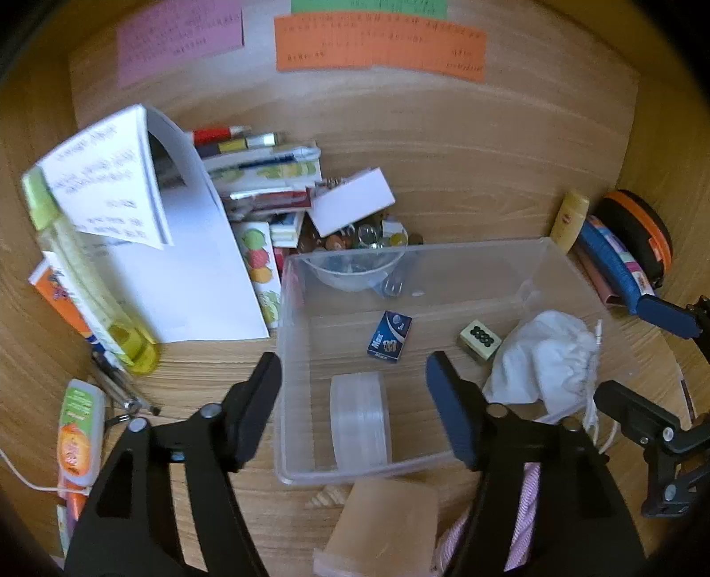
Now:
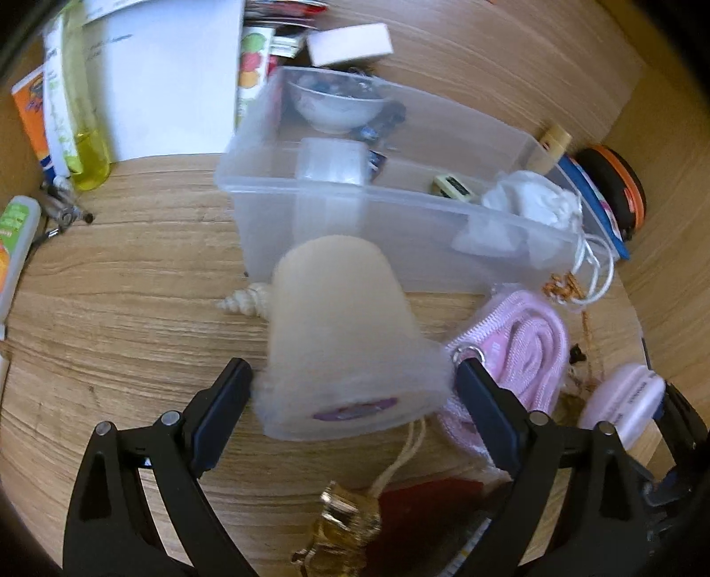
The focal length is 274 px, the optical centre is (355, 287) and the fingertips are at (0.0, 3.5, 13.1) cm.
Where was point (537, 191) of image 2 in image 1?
[554, 346]
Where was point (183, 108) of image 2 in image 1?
[209, 305]
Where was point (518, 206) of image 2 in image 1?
[535, 369]
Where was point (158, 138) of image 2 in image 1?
[196, 325]
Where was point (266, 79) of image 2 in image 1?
[278, 272]
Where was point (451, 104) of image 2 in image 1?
[465, 247]
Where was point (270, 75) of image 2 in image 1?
[281, 267]
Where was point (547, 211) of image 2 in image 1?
[564, 367]
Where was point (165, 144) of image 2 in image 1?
[205, 330]
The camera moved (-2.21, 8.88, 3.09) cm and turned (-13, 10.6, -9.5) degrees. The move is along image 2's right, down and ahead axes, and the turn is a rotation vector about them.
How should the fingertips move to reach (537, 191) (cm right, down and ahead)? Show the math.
In image 1: (554, 346)
Lens distortion: too large to triangulate
Depth ≈ 14.5 cm
Right of the camera ≈ 12.2 cm
Down from the camera ≈ -6.4 cm
From the fingertips = (right, down, depth) - fingertips = (12.2, -6.4, 14.5) - (0.0, 3.5, 13.1) = (12.2, -9.9, 1.4) cm
Between the fingers? no
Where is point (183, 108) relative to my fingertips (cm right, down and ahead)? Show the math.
In image 1: (209, 305)
Lens distortion: too large to triangulate
Depth ≈ 14.7 cm
Right of the camera ≈ -13.4 cm
Down from the camera ≈ -14.0 cm
From the fingertips = (right, down, depth) - fingertips = (-13.4, -14.0, 14.7) - (0.0, 3.5, 13.1) = (-13.4, -17.5, 1.6) cm
Between the fingers? no
